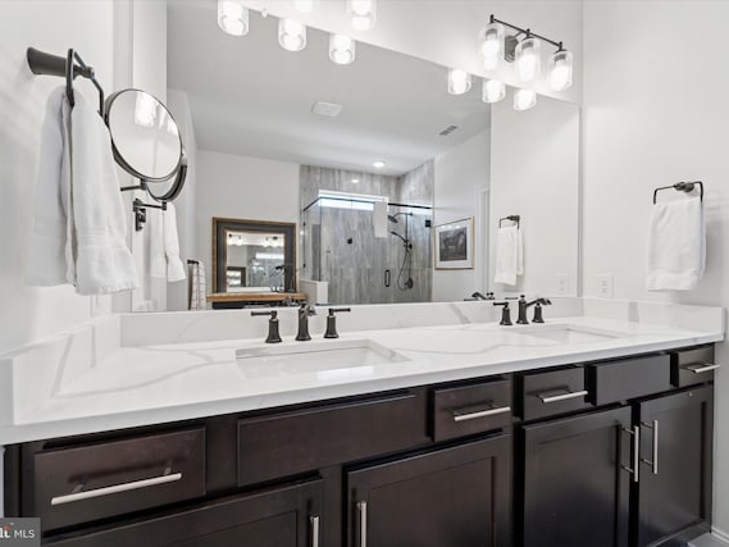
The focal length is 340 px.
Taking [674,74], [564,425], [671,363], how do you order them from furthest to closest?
[674,74]
[671,363]
[564,425]

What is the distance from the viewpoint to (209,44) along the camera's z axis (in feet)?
4.16

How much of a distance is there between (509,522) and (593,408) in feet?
1.53

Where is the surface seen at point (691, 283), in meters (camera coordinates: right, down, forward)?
(1.35, 0.04, 1.43)

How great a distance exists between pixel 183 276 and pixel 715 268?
85.2 inches

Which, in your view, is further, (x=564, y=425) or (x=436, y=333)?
(x=436, y=333)

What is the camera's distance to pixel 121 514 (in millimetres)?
625

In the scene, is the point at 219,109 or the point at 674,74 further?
the point at 674,74

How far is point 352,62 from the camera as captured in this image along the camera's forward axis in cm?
147

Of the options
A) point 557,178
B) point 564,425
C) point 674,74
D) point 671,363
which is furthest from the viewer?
point 557,178

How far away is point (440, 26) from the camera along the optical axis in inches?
65.0

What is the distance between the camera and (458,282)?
172cm

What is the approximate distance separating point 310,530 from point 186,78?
148cm

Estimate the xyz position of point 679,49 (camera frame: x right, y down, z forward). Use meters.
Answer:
(1.45, -1.04, 1.60)

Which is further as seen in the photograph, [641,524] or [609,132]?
[609,132]

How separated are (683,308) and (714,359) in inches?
9.1

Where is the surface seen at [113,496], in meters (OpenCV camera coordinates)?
(-0.45, 0.40, 0.61)

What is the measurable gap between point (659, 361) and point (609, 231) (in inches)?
33.9

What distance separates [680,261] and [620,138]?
0.75 meters

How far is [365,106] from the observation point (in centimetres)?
154

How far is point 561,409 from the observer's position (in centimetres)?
107

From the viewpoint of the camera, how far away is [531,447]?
40.0 inches

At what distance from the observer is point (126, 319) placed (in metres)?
1.14
